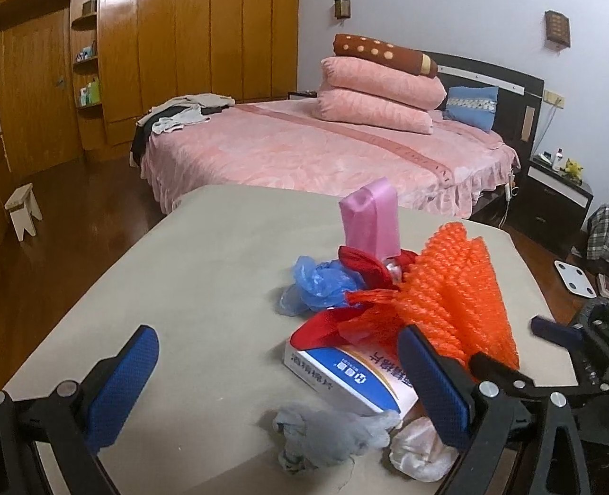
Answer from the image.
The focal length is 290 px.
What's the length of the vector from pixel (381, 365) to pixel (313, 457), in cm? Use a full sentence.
The estimated distance from pixel (313, 457) to pixel (381, 365) is 8.5 centimeters.
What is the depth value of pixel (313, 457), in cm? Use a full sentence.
The distance from the camera to pixel (313, 457) is 13.4 centimeters.
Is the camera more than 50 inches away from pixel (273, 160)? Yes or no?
no
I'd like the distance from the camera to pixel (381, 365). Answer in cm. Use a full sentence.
Measured from the camera, pixel (381, 365) is 19.4 centimeters away.
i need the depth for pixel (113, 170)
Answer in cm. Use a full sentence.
In this image, the depth of pixel (113, 170) is roughly 212.4 centimeters.
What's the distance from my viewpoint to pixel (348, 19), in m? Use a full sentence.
Relative to the camera, pixel (348, 19) sits at a depth of 2.319 meters.
